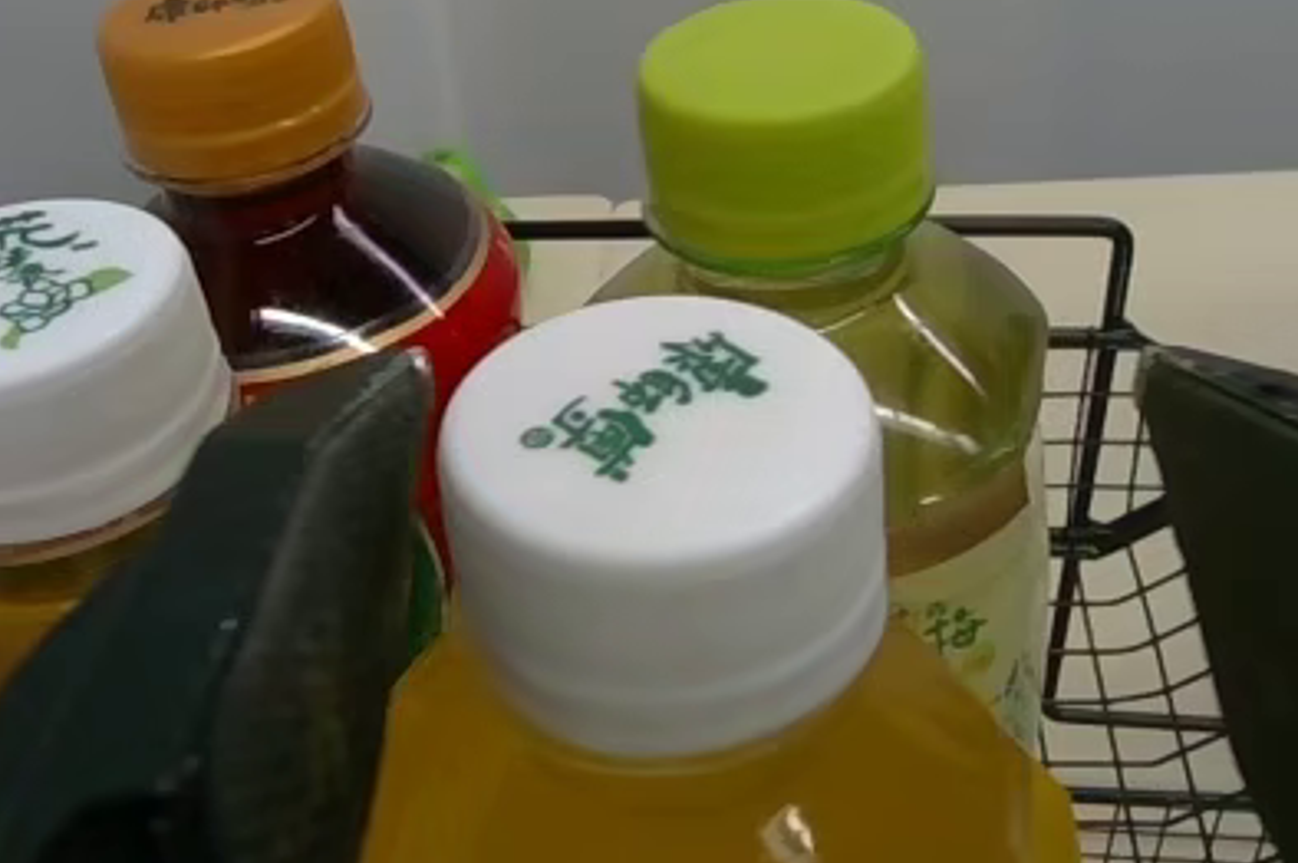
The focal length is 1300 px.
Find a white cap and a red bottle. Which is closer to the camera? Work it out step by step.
White cap: pixel (660, 475), depth ~ 7.9 cm
Red bottle: pixel (337, 248), depth ~ 16.0 cm
Compare the depths: 7.9 < 16.0
Closer to the camera: white cap
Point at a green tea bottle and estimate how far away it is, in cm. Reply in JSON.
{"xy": [785, 100], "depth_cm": 11.8}
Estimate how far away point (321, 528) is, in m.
0.07
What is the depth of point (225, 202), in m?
0.15
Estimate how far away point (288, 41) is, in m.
0.15
